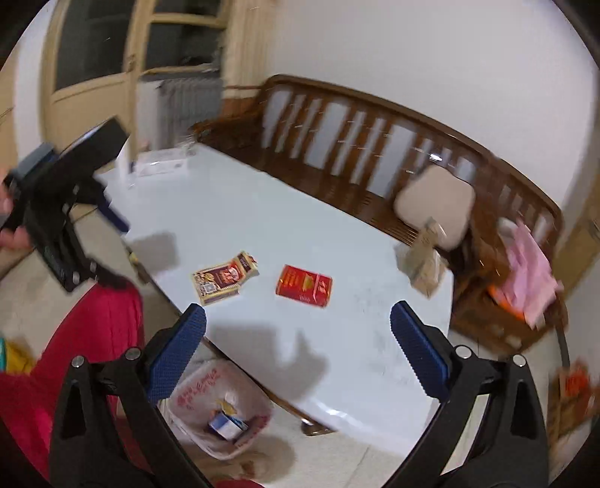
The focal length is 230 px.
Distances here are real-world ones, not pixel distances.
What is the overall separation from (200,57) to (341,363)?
2036 mm

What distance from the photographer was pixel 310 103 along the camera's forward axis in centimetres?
137.3

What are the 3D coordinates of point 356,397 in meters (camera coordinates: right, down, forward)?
(0.075, 0.213, 0.255)

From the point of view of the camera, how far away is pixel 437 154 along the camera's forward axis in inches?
43.70

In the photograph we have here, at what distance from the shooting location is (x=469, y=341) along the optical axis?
0.93 m

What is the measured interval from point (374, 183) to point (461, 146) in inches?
24.72

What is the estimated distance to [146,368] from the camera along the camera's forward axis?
59 millimetres

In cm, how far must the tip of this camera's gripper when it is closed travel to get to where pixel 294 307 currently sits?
24.2

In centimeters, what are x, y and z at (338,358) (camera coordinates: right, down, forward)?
(5.5, 17.1, 30.1)

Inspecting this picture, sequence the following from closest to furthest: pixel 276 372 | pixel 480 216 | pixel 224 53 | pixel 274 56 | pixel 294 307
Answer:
pixel 276 372
pixel 294 307
pixel 480 216
pixel 224 53
pixel 274 56

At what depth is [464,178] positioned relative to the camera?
1.09 m

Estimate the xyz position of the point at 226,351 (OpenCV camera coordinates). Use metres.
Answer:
(-0.102, 0.153, 0.280)

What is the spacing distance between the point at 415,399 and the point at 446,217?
3.176 feet

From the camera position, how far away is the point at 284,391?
0.826 ft

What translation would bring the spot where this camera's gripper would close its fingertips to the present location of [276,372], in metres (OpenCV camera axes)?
(-0.033, 0.140, 0.142)

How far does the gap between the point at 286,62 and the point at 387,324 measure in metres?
1.76

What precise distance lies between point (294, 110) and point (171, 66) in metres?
0.97

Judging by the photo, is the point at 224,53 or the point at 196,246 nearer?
the point at 196,246

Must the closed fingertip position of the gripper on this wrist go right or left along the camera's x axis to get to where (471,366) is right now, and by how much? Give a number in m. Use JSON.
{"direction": "right", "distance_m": 0.059}

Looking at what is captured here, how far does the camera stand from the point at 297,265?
1.423 feet

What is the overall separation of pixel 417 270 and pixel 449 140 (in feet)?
3.49

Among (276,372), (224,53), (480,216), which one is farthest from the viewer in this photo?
(224,53)

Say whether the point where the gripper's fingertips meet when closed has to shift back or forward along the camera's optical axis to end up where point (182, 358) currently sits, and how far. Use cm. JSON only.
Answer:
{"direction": "back", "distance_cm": 4.8}

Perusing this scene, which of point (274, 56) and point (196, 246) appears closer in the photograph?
point (196, 246)

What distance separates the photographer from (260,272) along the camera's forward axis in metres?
0.40

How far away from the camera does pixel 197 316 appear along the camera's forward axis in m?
0.10

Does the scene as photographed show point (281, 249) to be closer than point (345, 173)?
Yes
